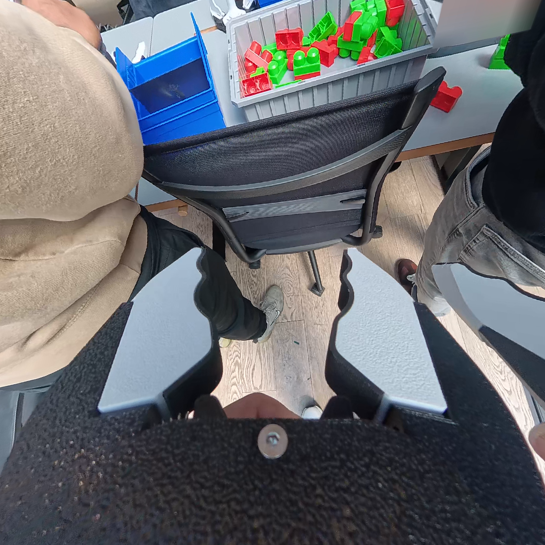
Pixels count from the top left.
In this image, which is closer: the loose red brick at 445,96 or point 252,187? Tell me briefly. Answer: point 252,187
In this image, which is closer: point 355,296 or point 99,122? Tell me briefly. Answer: point 355,296
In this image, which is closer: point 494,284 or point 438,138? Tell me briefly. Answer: point 494,284
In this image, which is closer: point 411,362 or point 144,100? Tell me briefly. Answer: point 411,362
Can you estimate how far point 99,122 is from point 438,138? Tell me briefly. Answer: Roughly 23.4 inches.
